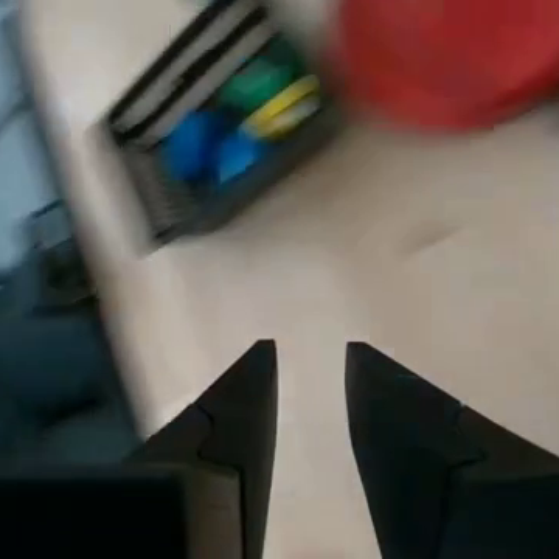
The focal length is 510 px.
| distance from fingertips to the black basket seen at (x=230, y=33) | 28.4 centimetres |
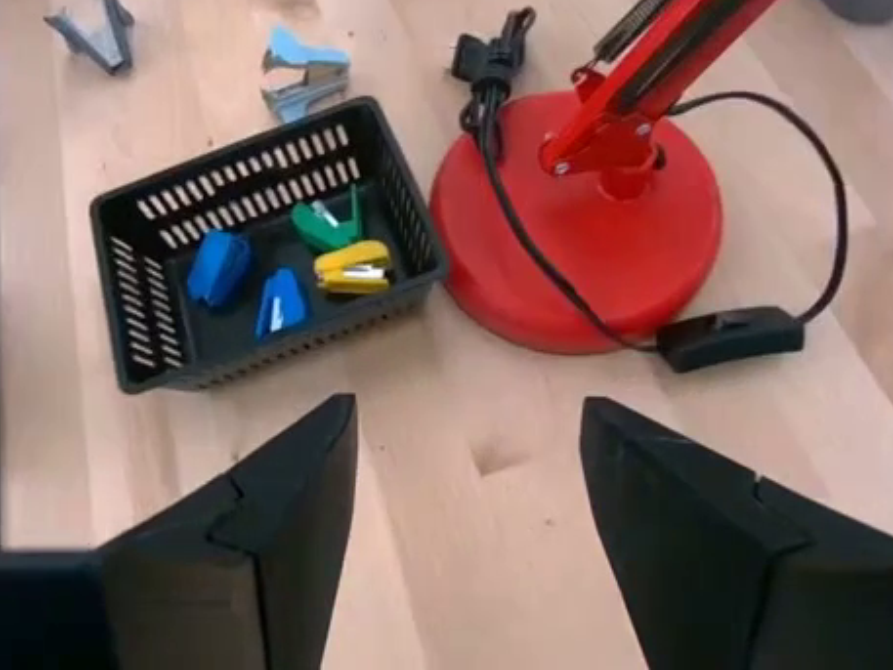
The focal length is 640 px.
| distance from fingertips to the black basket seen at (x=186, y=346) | 26.3 centimetres |
